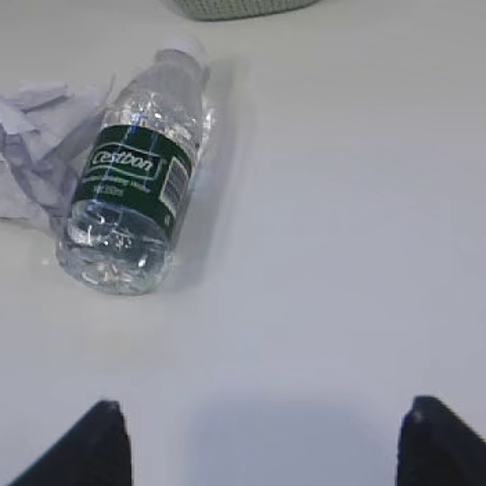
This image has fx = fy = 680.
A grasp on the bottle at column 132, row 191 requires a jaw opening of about 6 centimetres.
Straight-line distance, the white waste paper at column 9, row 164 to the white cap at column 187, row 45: 14 centimetres.
